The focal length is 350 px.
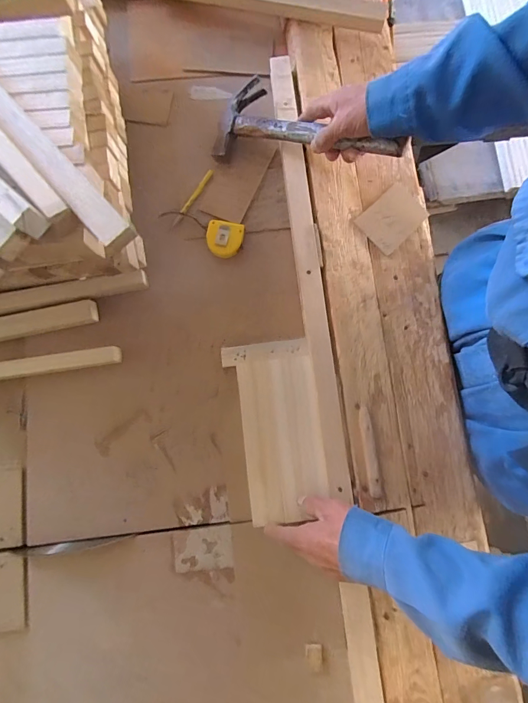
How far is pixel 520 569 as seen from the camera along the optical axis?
0.30 meters

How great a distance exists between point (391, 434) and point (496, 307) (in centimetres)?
24.0

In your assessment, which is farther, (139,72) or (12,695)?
(139,72)

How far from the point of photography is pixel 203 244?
0.55 meters

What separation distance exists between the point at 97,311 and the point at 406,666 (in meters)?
0.64

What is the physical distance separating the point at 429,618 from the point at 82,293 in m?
0.56

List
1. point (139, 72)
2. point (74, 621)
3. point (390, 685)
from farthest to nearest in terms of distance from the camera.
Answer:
point (139, 72) → point (74, 621) → point (390, 685)

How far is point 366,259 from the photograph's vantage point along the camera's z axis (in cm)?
51.9

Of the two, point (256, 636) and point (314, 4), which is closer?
point (256, 636)

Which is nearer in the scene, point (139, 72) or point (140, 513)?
point (140, 513)

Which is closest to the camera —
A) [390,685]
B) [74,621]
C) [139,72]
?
[390,685]

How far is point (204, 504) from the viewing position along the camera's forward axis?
1.637 feet

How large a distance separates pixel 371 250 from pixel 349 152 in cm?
13.7

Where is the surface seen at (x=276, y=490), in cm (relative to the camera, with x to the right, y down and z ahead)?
(1.6, 18.8, 47.0)

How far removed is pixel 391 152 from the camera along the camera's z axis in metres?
0.45

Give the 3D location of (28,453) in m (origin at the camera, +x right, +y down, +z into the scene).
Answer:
(-0.339, 0.147, 0.499)

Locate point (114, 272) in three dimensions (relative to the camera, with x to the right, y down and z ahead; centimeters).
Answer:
(-19.9, -10.6, 46.1)

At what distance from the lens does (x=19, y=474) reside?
1.634ft

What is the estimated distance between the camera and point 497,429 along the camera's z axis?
1.414ft

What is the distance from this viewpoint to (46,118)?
36.4 centimetres

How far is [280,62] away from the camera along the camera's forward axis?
53.6 cm

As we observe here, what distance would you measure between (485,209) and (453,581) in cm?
141.7

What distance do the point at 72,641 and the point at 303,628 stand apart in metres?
0.32
